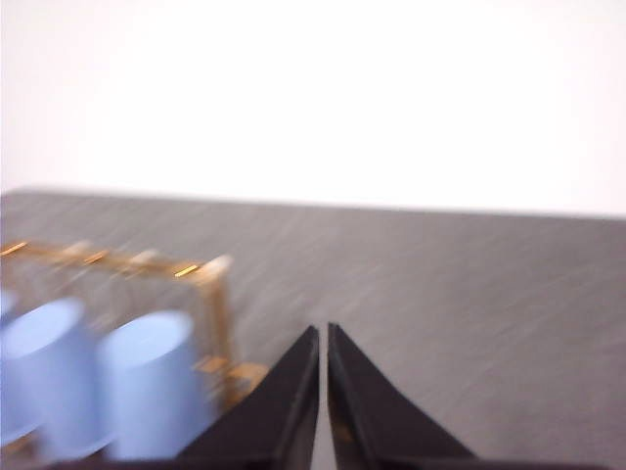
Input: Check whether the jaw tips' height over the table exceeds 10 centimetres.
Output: yes
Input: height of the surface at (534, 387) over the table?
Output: 2.3 centimetres
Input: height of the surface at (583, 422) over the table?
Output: 2.7 centimetres
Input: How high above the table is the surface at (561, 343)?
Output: 0.0 centimetres
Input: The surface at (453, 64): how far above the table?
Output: 2.8 centimetres
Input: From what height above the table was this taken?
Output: 41.2 centimetres
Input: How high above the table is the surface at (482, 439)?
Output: 3.8 centimetres
